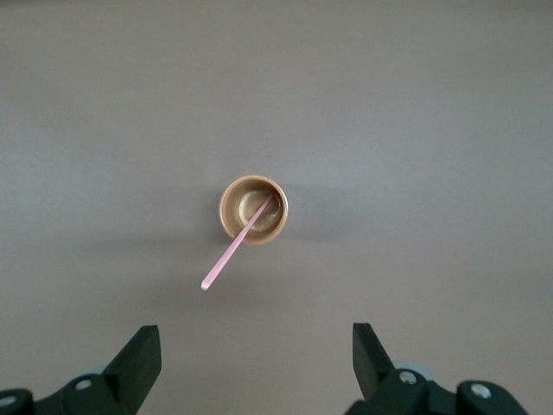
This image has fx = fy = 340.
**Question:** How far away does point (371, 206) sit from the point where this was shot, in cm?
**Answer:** 50.3 cm

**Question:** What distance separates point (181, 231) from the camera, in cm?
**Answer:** 51.2 cm

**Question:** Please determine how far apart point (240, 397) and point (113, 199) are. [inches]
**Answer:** 14.3 in

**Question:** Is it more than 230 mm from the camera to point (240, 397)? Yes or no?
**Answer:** yes

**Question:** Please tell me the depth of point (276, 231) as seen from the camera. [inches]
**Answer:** 15.8 in

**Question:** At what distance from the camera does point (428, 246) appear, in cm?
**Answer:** 50.2 cm

